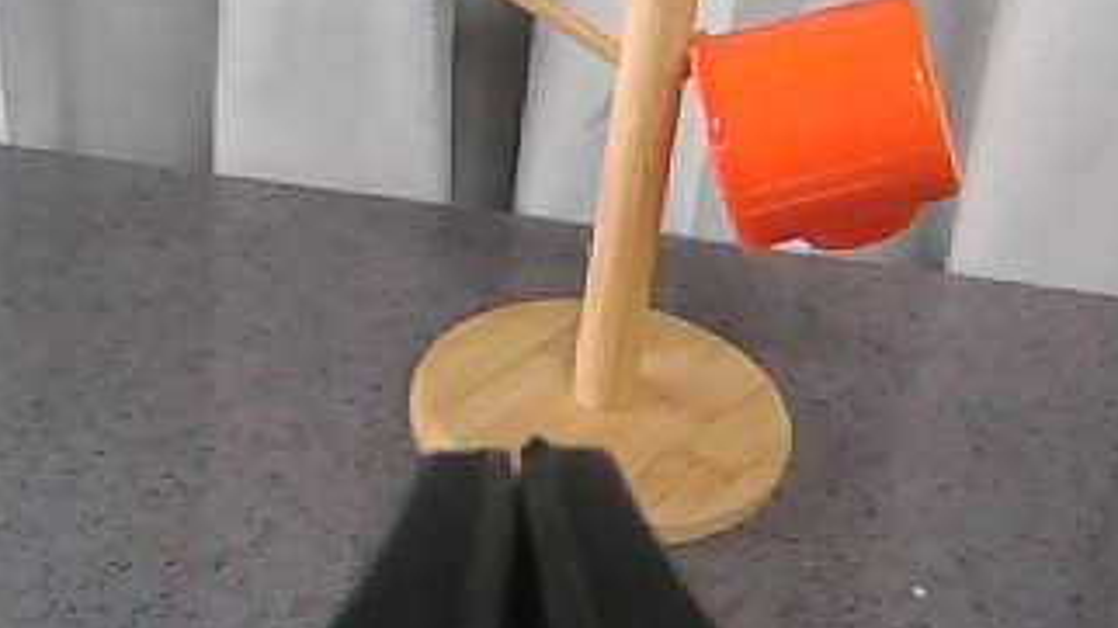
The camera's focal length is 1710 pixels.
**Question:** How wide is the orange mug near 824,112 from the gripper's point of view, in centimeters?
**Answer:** 7 cm.

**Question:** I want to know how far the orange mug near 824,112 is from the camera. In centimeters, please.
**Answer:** 50 cm.

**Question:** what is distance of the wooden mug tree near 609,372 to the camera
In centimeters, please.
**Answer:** 57 cm.

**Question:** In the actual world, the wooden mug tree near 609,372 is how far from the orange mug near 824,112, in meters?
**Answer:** 0.13 m.

